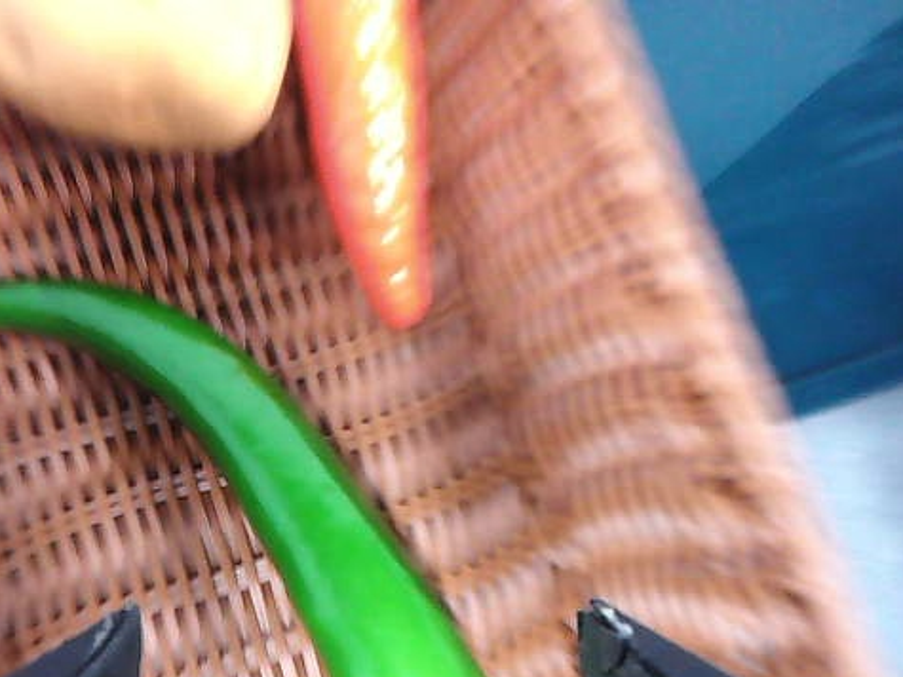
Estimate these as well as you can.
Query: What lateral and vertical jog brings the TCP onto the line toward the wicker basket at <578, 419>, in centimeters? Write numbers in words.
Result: Right: six centimetres, up: zero centimetres.
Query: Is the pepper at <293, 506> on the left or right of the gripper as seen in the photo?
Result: Left.
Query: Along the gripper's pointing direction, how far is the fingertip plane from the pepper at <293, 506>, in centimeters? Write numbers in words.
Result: Six centimetres.
